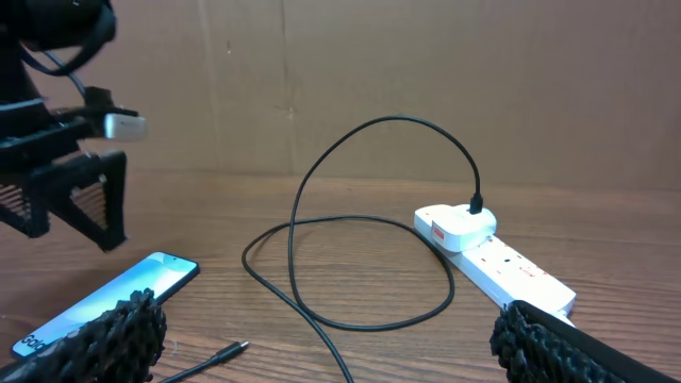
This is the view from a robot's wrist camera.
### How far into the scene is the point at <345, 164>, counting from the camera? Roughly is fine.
64 centimeters

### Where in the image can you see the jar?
not in frame

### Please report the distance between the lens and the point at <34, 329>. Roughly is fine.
33 centimeters

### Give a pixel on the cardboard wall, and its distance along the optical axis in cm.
<426, 75>, 55 centimeters

